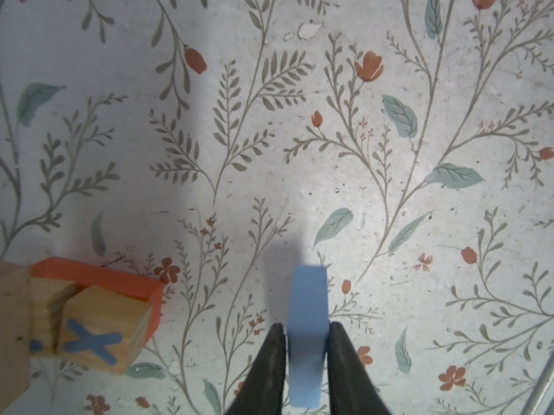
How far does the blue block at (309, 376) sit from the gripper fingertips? 0.5 inches
